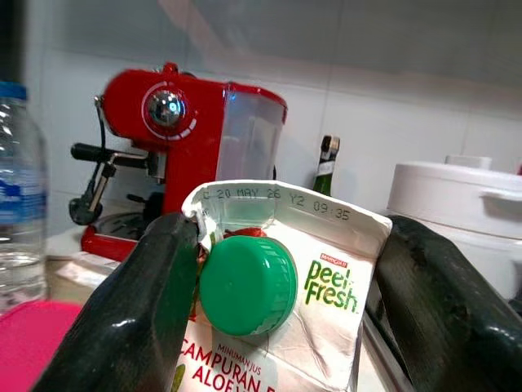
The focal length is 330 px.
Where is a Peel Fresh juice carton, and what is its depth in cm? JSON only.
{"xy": [325, 278], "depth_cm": 9.2}
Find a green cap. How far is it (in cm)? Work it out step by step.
Position in the image: (247, 284)
Opposite edges: (198, 285), (297, 285)
Size in pixels = 297 - 198 = 99 px
True size ≈ 2.7 cm
Depth = focal length · true size / size in pixels = 330 · 2.7 / 99 = 9.0 cm
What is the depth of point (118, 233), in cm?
48.1
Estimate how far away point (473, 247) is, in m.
0.39
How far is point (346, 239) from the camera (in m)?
0.09
